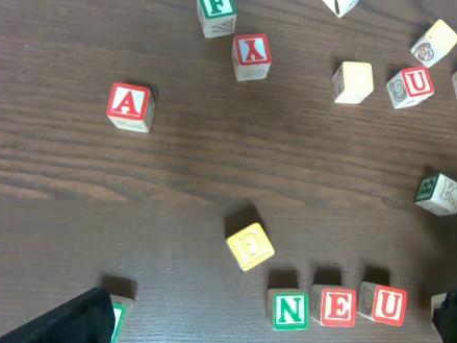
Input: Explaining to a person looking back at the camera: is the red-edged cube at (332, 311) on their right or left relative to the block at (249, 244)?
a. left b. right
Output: a
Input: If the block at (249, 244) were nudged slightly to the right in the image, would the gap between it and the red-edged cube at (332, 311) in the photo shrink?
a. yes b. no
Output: a
